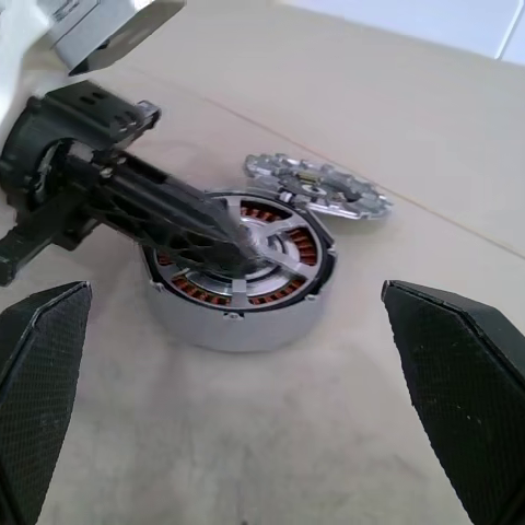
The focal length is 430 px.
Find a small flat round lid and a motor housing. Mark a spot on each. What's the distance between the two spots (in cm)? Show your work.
Small flat round lid: at (318, 183), depth ≈ 26.0 cm
Motor housing: at (237, 295), depth ≈ 18.2 cm
Gap in the image plane ≈ 8.3 cm
Depth gap = 26.0 − 18.2 = 7.8 cm
Straight-line distance = √(gap in the image plane² + depth gap²) = √(8.3² + 7.8²) = 11.4 cm
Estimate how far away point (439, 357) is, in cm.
7.8
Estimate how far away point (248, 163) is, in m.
0.274
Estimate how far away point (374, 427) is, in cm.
16.2
